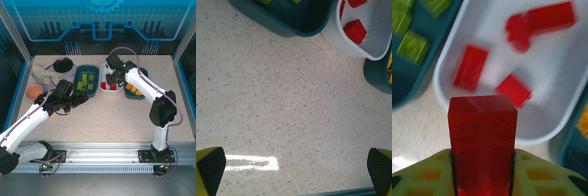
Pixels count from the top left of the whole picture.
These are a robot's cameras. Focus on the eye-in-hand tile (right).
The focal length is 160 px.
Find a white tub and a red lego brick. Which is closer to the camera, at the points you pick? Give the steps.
White tub: pixel (446, 88), depth: about 20.3 cm
Red lego brick: pixel (482, 135), depth: about 7.3 cm
Compare the depths: 7.3 < 20.3
Closer to the camera: red lego brick
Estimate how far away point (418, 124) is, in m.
0.251
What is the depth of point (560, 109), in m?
0.204
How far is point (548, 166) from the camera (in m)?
0.068
